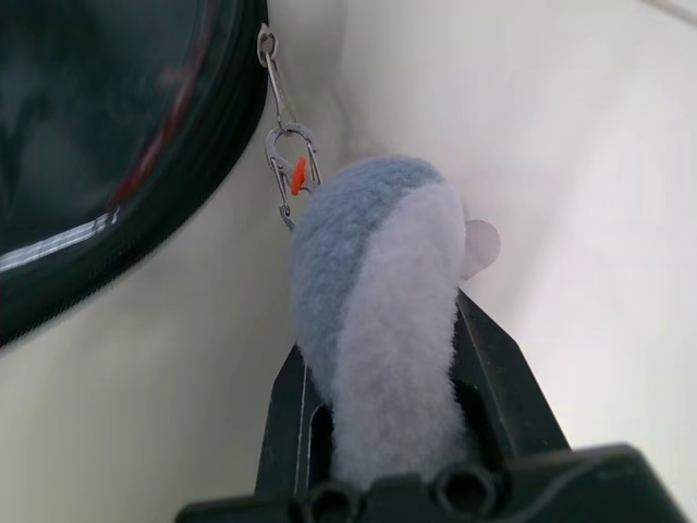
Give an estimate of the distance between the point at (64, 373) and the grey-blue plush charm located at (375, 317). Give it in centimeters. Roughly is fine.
Best guess: 11 cm.
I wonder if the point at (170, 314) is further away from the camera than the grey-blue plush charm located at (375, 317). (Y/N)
Y.
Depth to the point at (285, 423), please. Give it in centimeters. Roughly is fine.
Maybe 6 cm.
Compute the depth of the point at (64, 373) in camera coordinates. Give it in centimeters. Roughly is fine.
Estimated at 13 cm.
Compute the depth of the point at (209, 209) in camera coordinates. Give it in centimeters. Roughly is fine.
Looks like 13 cm.
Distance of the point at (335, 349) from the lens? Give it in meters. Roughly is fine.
Maybe 0.06 m.
